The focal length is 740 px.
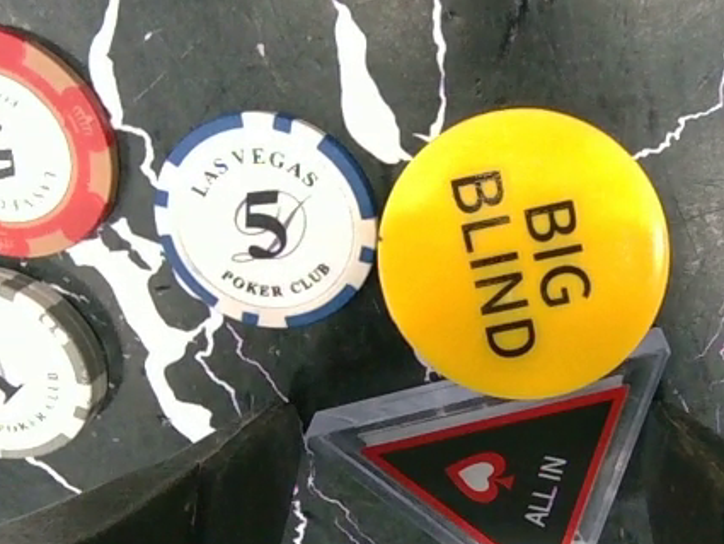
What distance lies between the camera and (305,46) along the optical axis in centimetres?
12.9

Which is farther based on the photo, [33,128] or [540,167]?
[33,128]

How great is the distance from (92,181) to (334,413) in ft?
0.202

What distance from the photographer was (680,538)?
0.350 ft

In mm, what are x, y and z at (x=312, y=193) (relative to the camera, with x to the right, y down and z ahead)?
(-8, -14, 135)

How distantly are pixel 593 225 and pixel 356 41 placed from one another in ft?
0.163

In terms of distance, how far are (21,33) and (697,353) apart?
132 mm

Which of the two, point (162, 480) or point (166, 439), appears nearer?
point (162, 480)

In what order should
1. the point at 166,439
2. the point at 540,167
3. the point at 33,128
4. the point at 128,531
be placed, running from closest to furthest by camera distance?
1. the point at 128,531
2. the point at 540,167
3. the point at 33,128
4. the point at 166,439

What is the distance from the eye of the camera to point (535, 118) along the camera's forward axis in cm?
11.9

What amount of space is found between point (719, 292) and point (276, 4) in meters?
0.092

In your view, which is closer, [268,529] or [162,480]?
[162,480]

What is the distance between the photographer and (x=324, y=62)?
130 mm

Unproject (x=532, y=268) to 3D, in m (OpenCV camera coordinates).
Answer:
(0.029, -0.001, 0.122)

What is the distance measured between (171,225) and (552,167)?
6.9 cm

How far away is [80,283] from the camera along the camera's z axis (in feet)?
0.503

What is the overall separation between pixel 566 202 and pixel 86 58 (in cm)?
8.4

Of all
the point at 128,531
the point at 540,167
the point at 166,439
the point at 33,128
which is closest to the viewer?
the point at 128,531

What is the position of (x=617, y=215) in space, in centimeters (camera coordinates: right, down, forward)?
(4.2, -0.9, 11.7)

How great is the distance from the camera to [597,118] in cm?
12.3

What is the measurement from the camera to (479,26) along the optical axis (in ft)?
0.402

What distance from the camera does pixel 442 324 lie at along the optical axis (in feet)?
0.419

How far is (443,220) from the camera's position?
0.406 feet
